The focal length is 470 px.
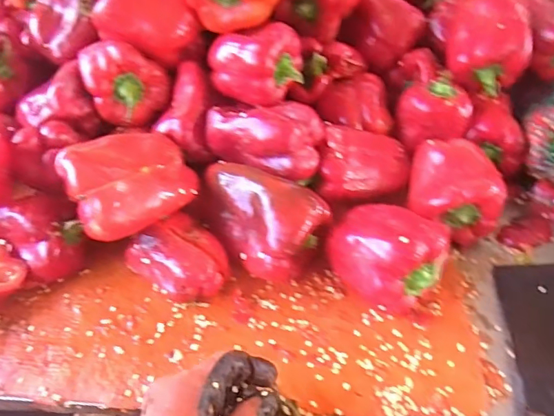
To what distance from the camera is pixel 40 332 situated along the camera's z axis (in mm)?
394

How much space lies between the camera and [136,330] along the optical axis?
0.393m

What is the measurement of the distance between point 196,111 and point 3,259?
22.2 cm

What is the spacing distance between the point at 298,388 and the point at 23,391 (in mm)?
217

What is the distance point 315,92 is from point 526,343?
1.033 ft

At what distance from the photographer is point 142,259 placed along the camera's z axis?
0.398 meters

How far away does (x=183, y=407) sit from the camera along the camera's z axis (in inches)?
10.53

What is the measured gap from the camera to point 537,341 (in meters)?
0.382

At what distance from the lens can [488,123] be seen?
48.9 centimetres

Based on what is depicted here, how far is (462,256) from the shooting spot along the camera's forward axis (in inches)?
17.94

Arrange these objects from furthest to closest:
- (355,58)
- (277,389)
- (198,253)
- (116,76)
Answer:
(355,58), (116,76), (198,253), (277,389)

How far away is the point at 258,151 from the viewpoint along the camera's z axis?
16.71 inches

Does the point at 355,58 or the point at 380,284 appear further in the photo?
the point at 355,58

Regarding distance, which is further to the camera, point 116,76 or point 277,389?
point 116,76

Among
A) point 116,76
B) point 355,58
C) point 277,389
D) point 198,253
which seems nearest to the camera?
point 277,389

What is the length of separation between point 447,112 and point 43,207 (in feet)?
1.300

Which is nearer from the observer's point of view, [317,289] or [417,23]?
[317,289]

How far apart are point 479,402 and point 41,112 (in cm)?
47.3

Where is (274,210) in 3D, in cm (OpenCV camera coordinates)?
(-0.2, 0.2, 39.7)

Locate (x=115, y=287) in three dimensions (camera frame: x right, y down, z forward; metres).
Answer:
(-0.151, 0.074, 0.428)

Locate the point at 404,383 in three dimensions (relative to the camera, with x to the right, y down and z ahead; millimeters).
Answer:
(99, 137, 359)

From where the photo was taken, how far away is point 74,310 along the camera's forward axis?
40.9cm

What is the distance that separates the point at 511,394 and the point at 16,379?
1.287ft
